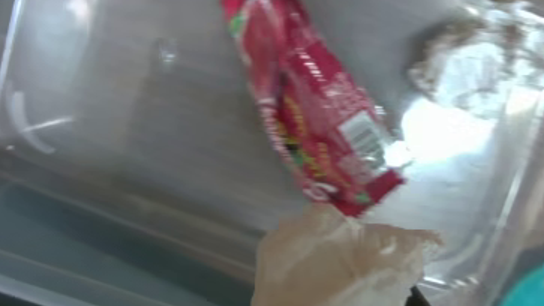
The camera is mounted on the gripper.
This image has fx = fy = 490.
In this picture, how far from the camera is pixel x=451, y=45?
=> Around 24.4 centimeters.
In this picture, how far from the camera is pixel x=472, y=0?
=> Around 24.2 centimeters.
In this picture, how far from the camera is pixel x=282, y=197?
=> Around 28.3 centimeters.
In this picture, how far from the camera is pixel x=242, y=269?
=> Around 29.4 centimeters.
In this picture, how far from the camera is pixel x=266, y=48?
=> Around 24.9 centimeters.
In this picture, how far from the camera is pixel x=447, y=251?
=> Around 26.8 centimeters.
